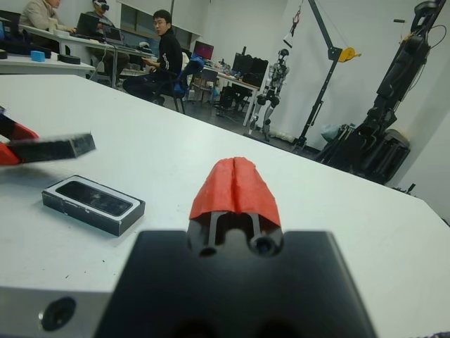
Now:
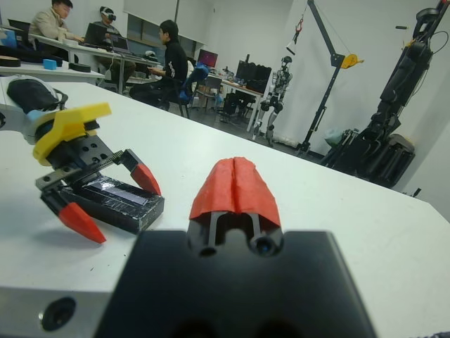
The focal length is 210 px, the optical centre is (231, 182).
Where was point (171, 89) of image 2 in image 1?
[166, 81]
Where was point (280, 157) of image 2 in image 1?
[274, 153]
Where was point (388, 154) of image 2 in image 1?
[384, 149]
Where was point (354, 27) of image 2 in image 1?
[352, 20]
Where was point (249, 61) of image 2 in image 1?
[245, 54]
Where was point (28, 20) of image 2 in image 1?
[18, 11]
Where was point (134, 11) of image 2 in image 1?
[128, 1]
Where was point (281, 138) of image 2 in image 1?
[278, 132]
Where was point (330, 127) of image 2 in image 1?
[327, 121]
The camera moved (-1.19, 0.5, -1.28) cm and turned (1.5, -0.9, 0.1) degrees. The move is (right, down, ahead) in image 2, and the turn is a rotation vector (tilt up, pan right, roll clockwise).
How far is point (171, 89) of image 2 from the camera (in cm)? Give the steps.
In image 1: (166, 81)
Lens distortion: small
Corrected for the turn = (166, 81) rotated by (-1.5, 0.9, -0.1) degrees = (170, 88)
Parallax in x = 170 − 171 = -1 px, too small to triangulate
Depth ≈ 273.6 cm
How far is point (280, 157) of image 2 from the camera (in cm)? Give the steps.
In image 1: (274, 153)
Lens distortion: small
Corrected for the turn = (274, 153) rotated by (-1.5, 0.9, -0.1) degrees = (277, 158)
Parallax in x = 277 − 280 = -3 px, too small to triangulate
Depth ≈ 67.7 cm
